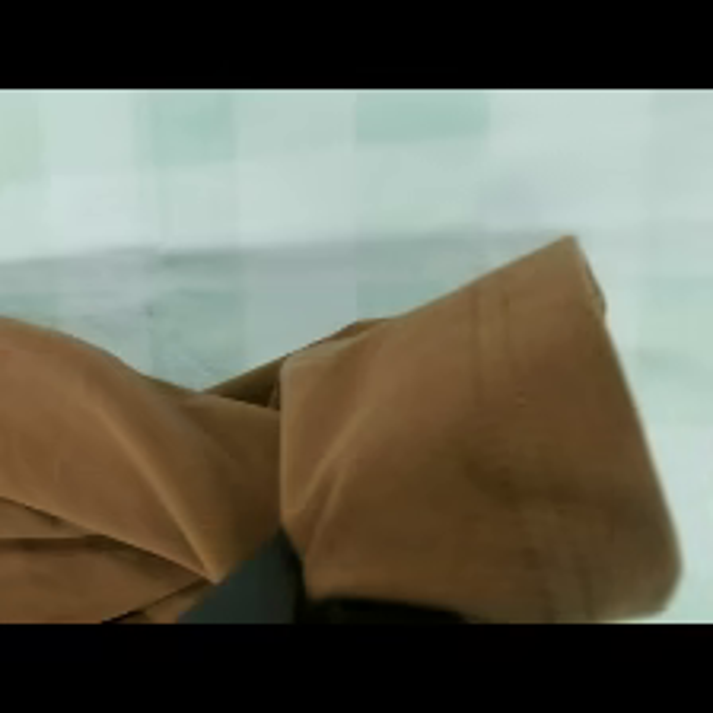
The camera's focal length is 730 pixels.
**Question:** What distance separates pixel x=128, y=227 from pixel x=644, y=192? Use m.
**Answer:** 0.167 m

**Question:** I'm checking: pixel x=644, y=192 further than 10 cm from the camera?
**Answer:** yes

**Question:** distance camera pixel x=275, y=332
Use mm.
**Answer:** 244 mm

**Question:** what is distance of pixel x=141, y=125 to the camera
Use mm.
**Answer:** 251 mm

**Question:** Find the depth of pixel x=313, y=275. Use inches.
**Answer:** 9.2 in

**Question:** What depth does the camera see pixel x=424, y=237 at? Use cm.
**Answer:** 21.8 cm

